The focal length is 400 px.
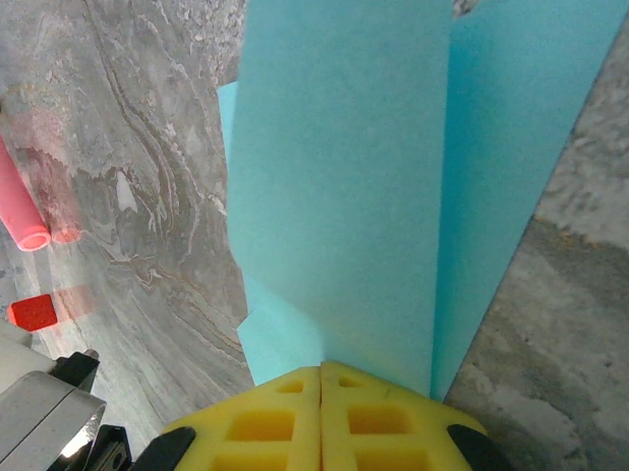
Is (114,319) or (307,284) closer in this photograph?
(307,284)

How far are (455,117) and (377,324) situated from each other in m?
0.041

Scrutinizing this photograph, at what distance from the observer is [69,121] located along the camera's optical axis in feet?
0.681

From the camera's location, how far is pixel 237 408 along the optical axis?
7.1 centimetres

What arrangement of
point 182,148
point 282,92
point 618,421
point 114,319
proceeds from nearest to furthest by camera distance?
1. point 618,421
2. point 282,92
3. point 182,148
4. point 114,319

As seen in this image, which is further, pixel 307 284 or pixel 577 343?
pixel 307 284

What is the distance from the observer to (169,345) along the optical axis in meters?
0.170

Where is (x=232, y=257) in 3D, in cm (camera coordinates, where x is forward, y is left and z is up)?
(11.7, 2.4, -0.7)

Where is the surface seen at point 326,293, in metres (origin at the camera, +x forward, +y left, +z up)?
(0.087, -0.003, -0.013)

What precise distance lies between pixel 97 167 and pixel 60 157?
6.8 cm

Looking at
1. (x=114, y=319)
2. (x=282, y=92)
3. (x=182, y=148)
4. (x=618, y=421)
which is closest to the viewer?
(x=618, y=421)

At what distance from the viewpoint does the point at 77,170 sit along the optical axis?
21.6 centimetres

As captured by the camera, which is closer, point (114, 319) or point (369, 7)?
point (369, 7)

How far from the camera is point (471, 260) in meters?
0.063

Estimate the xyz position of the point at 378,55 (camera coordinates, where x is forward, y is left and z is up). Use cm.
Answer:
(6.5, -1.1, 3.0)

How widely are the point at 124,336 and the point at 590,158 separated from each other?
0.749 feet

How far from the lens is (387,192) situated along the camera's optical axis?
0.230 feet

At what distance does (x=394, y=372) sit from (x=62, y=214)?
26.4 centimetres

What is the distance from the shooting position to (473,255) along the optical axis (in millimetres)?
63

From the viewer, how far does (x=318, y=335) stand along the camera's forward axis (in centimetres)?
9.3

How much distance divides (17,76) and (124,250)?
19.0cm

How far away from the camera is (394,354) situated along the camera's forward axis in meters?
0.078

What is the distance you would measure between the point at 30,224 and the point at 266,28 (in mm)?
301
